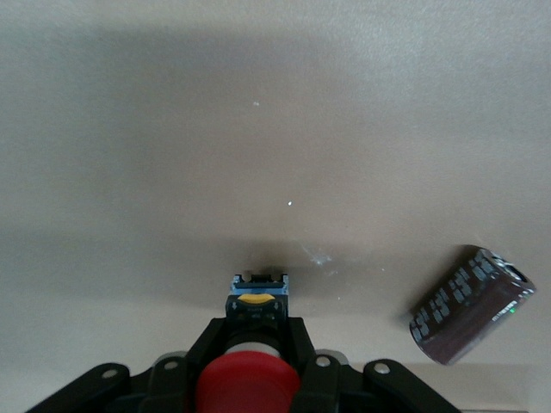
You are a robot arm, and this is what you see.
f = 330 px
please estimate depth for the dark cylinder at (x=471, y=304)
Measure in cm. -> 16.6 centimeters.
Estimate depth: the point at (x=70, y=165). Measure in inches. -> 6.6 inches.
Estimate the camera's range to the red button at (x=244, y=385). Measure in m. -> 0.107 meters.
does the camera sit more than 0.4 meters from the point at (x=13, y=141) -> No.
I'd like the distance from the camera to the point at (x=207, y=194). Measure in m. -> 0.171 meters.
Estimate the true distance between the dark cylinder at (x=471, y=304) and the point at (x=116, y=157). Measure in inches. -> 7.5 inches.
